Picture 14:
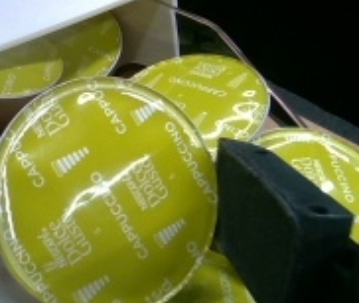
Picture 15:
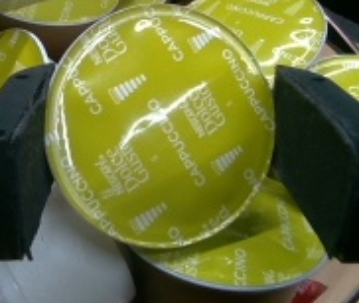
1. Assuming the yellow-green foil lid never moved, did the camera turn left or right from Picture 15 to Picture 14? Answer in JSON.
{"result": "right"}
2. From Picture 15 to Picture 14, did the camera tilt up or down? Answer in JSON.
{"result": "up"}
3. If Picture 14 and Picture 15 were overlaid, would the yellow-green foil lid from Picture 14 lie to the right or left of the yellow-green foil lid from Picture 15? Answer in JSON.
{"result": "left"}
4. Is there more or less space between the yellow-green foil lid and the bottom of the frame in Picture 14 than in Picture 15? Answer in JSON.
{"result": "less"}
